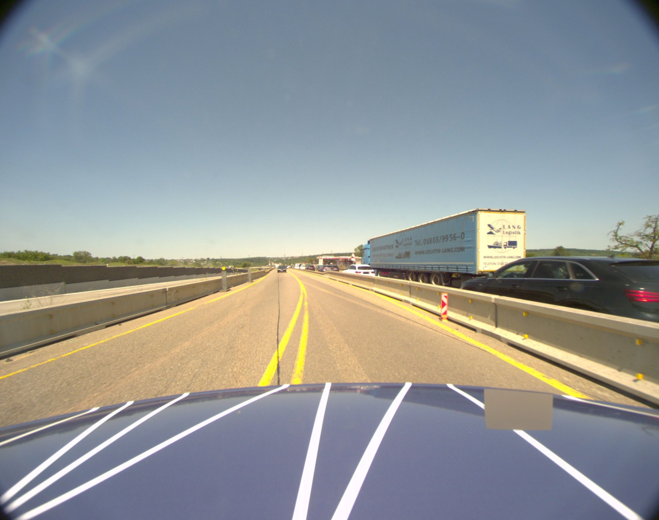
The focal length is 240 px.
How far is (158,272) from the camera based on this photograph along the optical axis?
68281 millimetres

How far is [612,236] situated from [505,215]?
142 ft

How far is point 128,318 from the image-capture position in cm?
708

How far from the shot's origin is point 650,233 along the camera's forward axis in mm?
33695

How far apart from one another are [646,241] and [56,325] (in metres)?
58.7

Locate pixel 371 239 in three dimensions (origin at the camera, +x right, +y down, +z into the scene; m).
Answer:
(4.22, -1.99, 23.42)

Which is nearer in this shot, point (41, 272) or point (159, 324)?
point (159, 324)

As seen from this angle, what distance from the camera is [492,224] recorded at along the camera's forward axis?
33.7ft

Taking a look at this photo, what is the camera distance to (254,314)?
309 inches

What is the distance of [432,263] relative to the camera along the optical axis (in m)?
13.9

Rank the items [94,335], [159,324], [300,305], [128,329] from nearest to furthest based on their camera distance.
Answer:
[94,335], [128,329], [159,324], [300,305]

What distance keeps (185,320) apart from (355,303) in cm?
584

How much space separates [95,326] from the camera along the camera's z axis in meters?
6.05

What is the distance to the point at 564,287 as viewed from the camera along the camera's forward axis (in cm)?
423

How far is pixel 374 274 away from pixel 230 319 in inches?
499

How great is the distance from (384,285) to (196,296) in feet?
28.8

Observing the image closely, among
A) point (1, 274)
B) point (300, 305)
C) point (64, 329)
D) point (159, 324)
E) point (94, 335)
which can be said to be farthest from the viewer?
point (1, 274)

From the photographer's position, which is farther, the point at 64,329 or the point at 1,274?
the point at 1,274

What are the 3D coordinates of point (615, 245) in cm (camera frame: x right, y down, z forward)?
(4276, -209, 3548)

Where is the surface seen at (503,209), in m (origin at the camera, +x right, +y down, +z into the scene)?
(7.55, -2.20, 10.35)

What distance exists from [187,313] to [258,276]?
18.8 m

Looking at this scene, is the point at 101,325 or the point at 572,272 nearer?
the point at 572,272

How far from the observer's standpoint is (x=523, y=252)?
10555 mm
